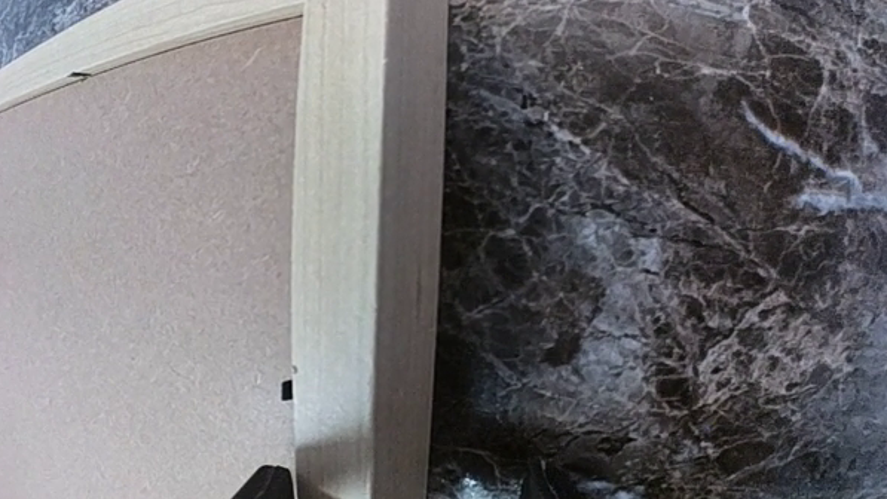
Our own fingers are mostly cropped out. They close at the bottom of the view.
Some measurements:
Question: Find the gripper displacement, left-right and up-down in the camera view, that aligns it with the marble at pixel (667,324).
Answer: Right: 1.9 inches and up: 1.4 inches

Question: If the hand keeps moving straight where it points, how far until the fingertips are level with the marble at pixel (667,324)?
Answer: 0.2 inches

